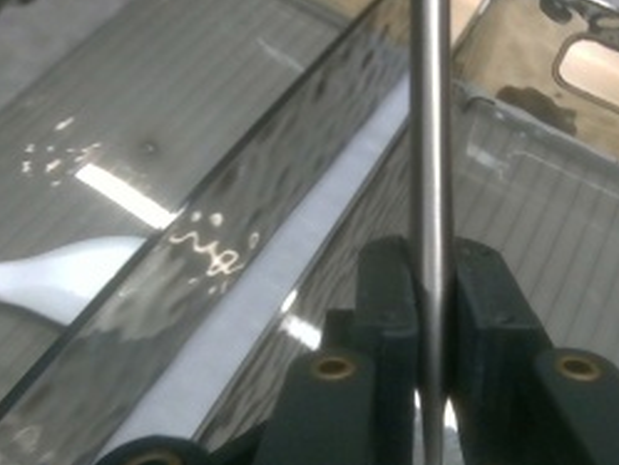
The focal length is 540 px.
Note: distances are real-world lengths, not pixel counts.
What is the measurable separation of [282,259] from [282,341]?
89mm

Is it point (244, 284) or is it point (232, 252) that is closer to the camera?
point (232, 252)

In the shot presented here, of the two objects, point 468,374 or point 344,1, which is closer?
point 468,374

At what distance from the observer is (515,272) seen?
235 mm

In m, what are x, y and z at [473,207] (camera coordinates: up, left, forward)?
(0.012, -0.078, 0.249)

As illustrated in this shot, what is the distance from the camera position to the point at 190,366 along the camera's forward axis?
0.735 ft

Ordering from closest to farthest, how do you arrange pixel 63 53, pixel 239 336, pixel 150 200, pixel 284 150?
1. pixel 284 150
2. pixel 239 336
3. pixel 150 200
4. pixel 63 53

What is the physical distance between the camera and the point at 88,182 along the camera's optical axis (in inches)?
10.29

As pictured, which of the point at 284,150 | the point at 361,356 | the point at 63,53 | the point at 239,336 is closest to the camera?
the point at 361,356

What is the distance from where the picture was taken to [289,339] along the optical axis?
0.157 metres

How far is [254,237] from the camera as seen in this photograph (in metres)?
0.226

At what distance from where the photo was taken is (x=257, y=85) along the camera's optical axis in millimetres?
283

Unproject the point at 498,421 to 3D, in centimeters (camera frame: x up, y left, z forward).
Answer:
(-2.7, -2.7, 7.4)

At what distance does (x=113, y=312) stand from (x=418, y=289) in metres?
0.108

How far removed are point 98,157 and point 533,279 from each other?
20.9 centimetres

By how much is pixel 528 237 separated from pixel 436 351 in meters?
0.176

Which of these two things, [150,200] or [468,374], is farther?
[150,200]

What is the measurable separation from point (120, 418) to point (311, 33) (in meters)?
0.210

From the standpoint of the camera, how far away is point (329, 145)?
0.796 ft

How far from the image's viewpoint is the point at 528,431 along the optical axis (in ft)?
0.229

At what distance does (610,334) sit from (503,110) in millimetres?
123

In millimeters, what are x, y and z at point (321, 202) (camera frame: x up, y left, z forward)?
(14, -6, 253)

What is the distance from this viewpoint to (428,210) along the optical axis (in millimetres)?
90
